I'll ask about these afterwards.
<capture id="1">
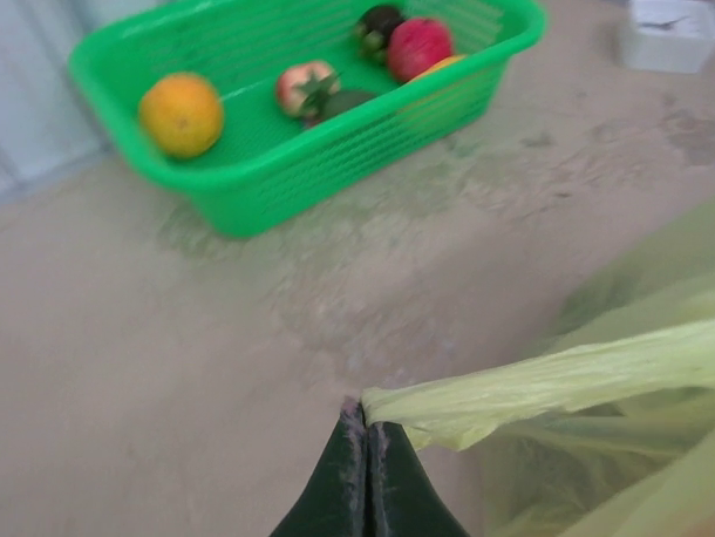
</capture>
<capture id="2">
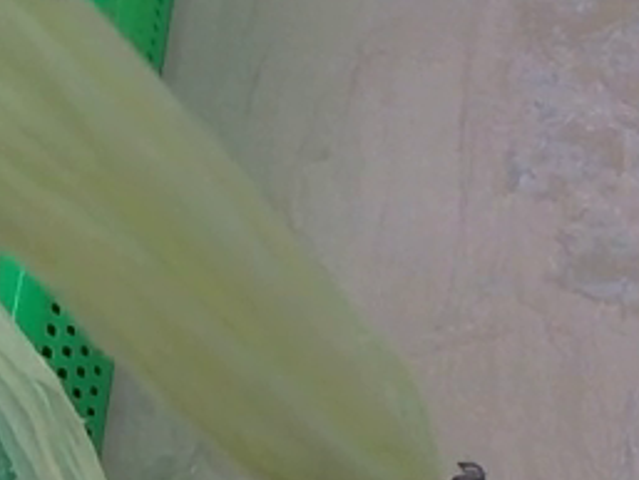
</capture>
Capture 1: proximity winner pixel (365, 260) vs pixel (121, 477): Pixel (121, 477).
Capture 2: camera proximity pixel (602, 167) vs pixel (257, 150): Pixel (602, 167).
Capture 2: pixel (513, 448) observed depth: 0.303 m.
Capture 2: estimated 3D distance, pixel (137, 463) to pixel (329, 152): 0.132 m.
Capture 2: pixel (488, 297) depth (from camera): 0.326 m.
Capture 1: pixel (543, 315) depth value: 0.321 m.
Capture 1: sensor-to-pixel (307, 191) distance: 0.366 m.
